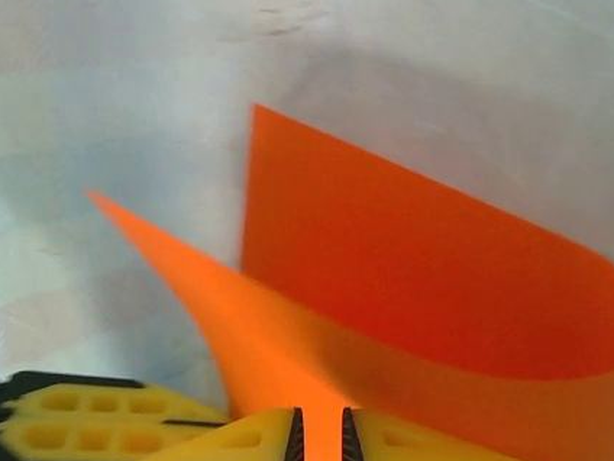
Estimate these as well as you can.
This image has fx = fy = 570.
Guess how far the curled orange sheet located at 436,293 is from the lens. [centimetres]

approx. 10.4 centimetres

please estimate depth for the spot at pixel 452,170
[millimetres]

approx. 96 millimetres

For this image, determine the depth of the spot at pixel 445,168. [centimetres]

approx. 9.7 centimetres

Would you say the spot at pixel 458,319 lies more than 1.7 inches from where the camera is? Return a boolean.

true

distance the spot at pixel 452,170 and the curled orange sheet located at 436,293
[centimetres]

approx. 2.3 centimetres

